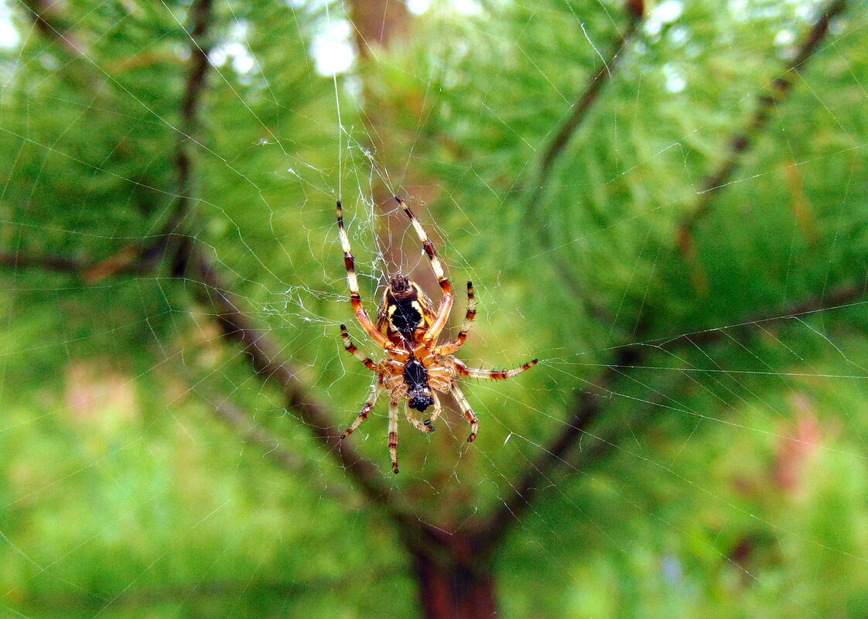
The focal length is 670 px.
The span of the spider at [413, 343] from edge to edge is 23 mm.
